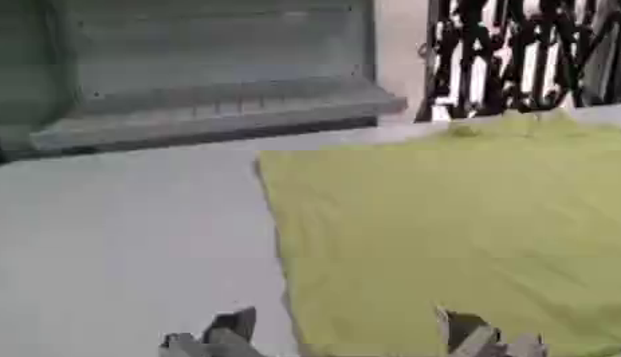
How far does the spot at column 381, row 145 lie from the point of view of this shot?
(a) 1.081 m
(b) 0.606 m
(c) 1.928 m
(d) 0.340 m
b
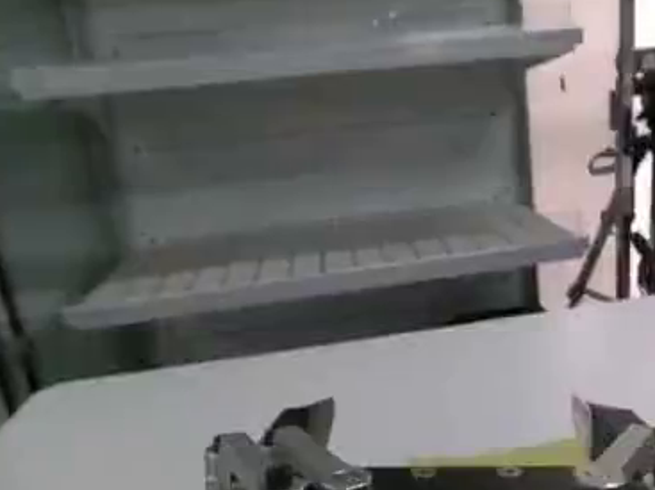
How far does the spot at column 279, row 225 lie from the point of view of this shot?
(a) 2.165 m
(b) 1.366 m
b
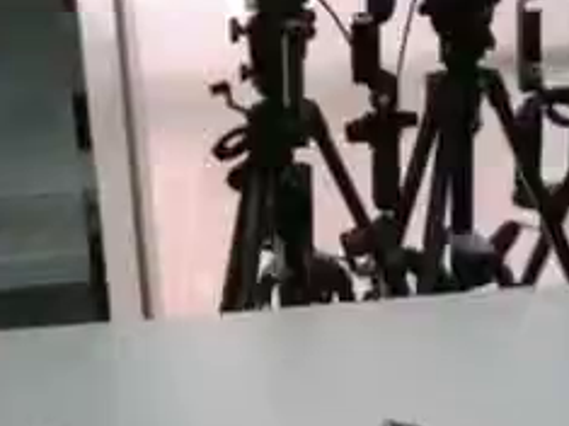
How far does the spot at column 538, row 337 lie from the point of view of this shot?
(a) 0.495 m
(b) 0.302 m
a
